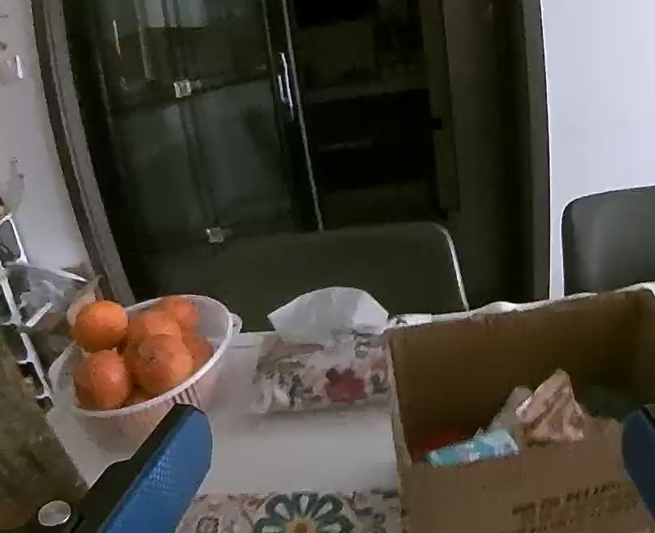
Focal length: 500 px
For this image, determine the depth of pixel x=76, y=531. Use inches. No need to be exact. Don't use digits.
three inches

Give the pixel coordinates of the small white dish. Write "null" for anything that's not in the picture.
null

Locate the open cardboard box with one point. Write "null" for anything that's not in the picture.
x=528, y=495

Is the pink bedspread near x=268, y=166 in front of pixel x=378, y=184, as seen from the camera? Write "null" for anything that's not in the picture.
null

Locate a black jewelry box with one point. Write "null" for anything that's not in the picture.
null

